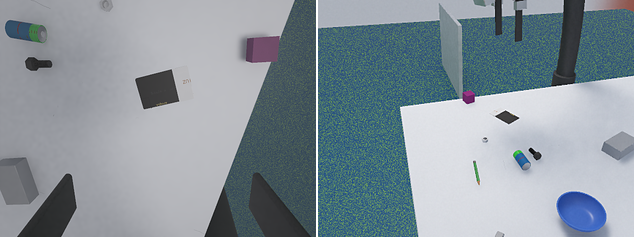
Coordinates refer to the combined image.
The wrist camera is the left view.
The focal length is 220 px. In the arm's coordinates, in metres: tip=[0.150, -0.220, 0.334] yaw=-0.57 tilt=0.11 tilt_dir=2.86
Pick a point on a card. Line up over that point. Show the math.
Card: at (165, 88)
Spot straight below the gripper: (176, 92)
Offset right in the picture ≈ -0.019 m
Offset up in the picture ≈ 0.007 m
Picture right, in the arm's axes = (cos(yaw), sin(yaw)) = (cos(-0.57), sin(-0.57)) = (0.842, -0.540)
Picture up, in the arm's axes = (-sin(yaw), cos(yaw)) = (0.540, 0.842)
Move = offset right · picture right + offset up · picture up = -0.019 · (0.842, -0.540) + 0.007 · (0.540, 0.842) = (-0.012, 0.016) m
Goal = tip + move = (0.150, -0.220) + (-0.012, 0.016) = (0.138, -0.204) m
Length of the move = √((-0.012)² + 0.016²) = 0.02000 m
Lined up to begin with (within 0.02 m)? 0.02000 ≥ 0.02, so no
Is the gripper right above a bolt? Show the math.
Bolt: at (37, 63)
Spot straight below the gripper: (176, 92)
Offset right in the picture ≈ -0.223 m
Offset up in the picture ≈ 0.046 m
Picture right, in the arm's axes = (cos(yaw), sin(yaw)) = (cos(-0.57), sin(-0.57)) = (0.842, -0.540)
Picture up, in the arm's axes = (-sin(yaw), cos(yaw)) = (0.540, 0.842)
Move = offset right · picture right + offset up · picture up = -0.223 · (0.842, -0.540) + 0.046 · (0.540, 0.842) = (-0.163, 0.159) m
Goal = tip + move = (0.150, -0.220) + (-0.163, 0.159) = (-0.013, -0.061) m
Length of the move = √((-0.163)² + 0.159²) = 0.228 m
Lined up (within 0.02 m)? 0.228 ≥ 0.02, so no
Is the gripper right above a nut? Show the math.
Nut: at (109, 6)
Spot straight below the gripper: (176, 92)
Offset right in the picture ≈ -0.098 m
Offset up in the picture ≈ 0.125 m
Picture right, in the arm's axes = (cos(yaw), sin(yaw)) = (cos(-0.57), sin(-0.57)) = (0.842, -0.540)
Picture up, in the arm's axes = (-sin(yaw), cos(yaw)) = (0.540, 0.842)
Move = offset right · picture right + offset up · picture up = -0.098 · (0.842, -0.540) + 0.125 · (0.540, 0.842) = (-0.015, 0.158) m
Goal = tip + move = (0.150, -0.220) + (-0.015, 0.158) = (0.135, -0.062) m
Length of the move = √((-0.015)² + 0.158²) = 0.159 m
Lined up (within 0.02 m)? 0.159 ≥ 0.02, so no
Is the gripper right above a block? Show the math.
Block: at (17, 181)
Spot straight below the gripper: (176, 92)
Offset right in the picture ≈ -0.295 m
Offset up in the picture ≈ -0.169 m
Picture right, in the arm's axes = (cos(yaw), sin(yaw)) = (cos(-0.57), sin(-0.57)) = (0.842, -0.540)
Picture up, in the arm's axes = (-sin(yaw), cos(yaw)) = (0.540, 0.842)
Move = offset right · picture right + offset up · picture up = -0.295 · (0.842, -0.540) + (-0.169) · (0.540, 0.842) = (-0.340, 0.017) m
Goal = tip + move = (0.150, -0.220) + (-0.340, 0.017) = (-0.190, -0.203) m
Length of the move = √((-0.340)² + 0.017²) = 0.340 m
Lined up (within 0.02 m)? 0.340 ≥ 0.02, so no
